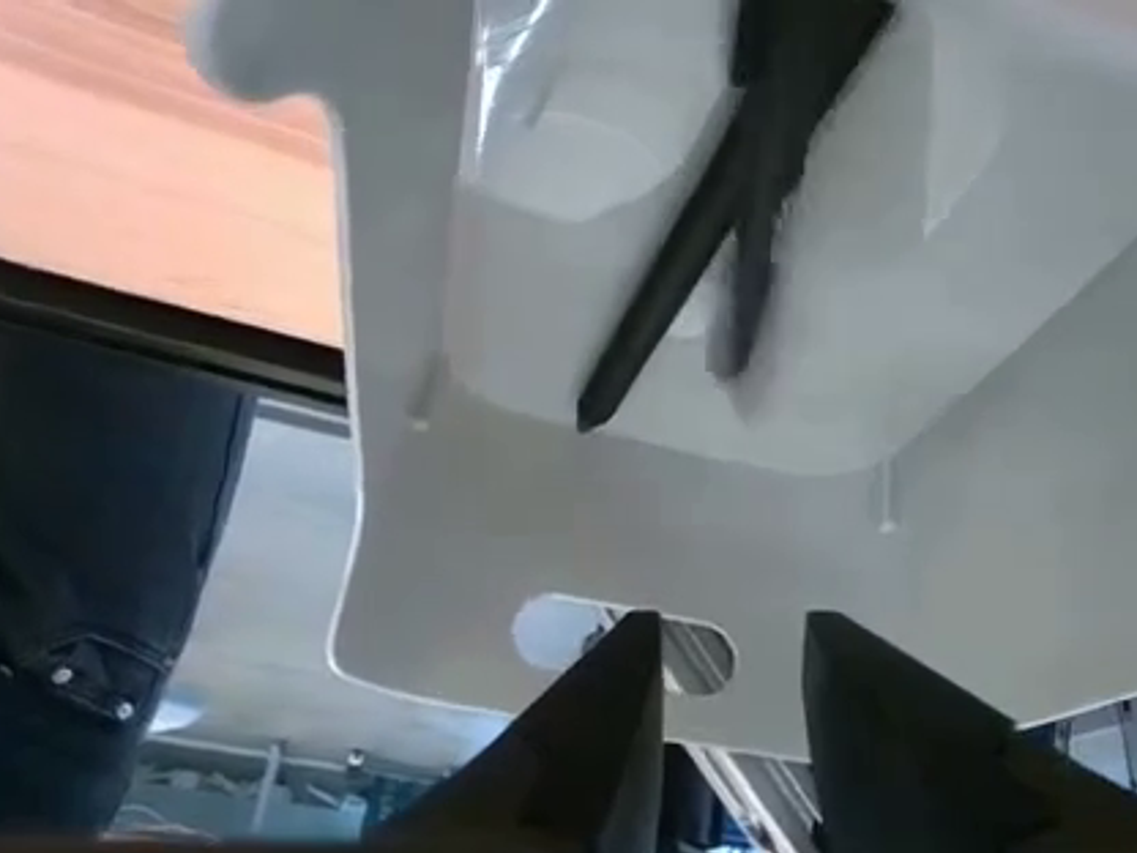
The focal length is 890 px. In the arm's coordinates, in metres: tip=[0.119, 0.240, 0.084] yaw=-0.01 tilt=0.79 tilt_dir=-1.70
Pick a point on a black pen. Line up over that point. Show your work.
Black pen: pixel (714, 203)
Where the gripper would land: (795, 127)
Offset right in the image ~ -0.012 m
Offset up in the image ~ -0.017 m
Image right, in the arm's axes = (cos(yaw), sin(yaw)) = (cos(-0.01), sin(-0.01)) = (1.000, -0.010)
Image up, in the arm's axes = (-sin(yaw), cos(yaw)) = (0.010, 1.000)
Move = offset right * image right + offset up * image up = -0.012 * (1.000, -0.010) + (-0.017) * (0.010, 1.000) = (-0.012, -0.017) m
Target = tip + move = (0.119, 0.240) + (-0.012, -0.017) = (0.107, 0.223) m
Distance to move = sqrt((-0.012)**2 + (-0.017)**2) = 0.021 m
Lined up already (within 0.02 m)? 0.021 >= 0.02, so no
